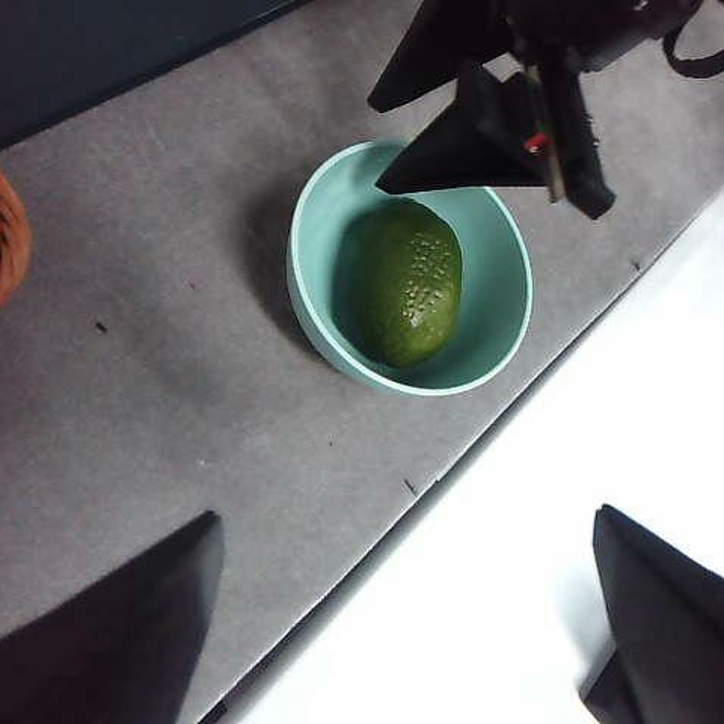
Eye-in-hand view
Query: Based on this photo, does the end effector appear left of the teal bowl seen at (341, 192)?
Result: nope
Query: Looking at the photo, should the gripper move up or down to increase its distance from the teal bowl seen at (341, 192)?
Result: down
